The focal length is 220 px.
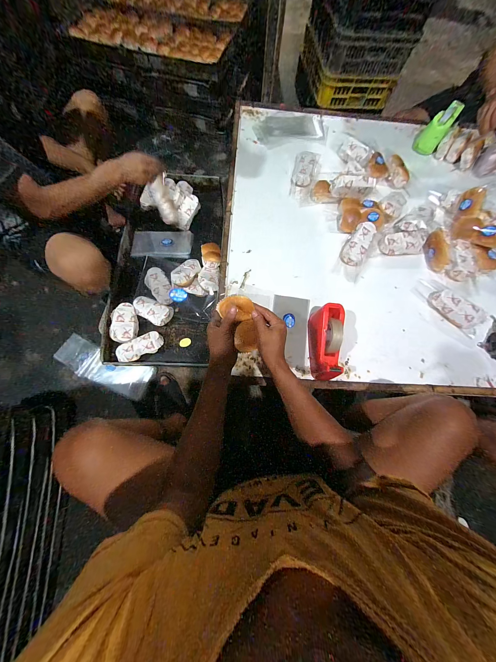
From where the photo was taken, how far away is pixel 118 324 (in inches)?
28.75

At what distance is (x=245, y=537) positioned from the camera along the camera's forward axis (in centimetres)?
24.6

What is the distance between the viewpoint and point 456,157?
3.167ft

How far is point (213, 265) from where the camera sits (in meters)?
0.77

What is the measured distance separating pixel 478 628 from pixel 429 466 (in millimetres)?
346

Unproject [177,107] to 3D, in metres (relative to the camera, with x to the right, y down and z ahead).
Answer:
(-0.389, -1.229, 1.221)

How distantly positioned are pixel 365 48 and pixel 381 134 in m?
0.50

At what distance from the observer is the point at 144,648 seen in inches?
6.10

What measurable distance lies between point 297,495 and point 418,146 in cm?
148.7

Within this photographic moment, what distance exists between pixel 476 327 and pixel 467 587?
800 millimetres

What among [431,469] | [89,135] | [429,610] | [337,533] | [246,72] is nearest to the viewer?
[429,610]

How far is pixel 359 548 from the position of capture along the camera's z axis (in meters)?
0.21

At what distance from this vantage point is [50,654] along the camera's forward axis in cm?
15.4

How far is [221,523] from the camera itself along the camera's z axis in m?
0.27

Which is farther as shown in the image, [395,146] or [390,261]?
[395,146]

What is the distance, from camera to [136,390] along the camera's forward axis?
33.20 inches

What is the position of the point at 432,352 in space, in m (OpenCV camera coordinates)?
(0.574, 0.068, 0.690)

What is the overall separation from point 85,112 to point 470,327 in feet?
5.02

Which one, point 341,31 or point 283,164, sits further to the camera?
point 341,31

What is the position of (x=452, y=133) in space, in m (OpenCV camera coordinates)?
(0.876, -0.849, 0.951)

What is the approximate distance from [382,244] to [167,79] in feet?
4.58

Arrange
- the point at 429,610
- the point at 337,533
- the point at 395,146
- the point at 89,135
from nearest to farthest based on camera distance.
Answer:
the point at 429,610 < the point at 337,533 < the point at 89,135 < the point at 395,146

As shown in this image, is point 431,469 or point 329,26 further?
point 329,26
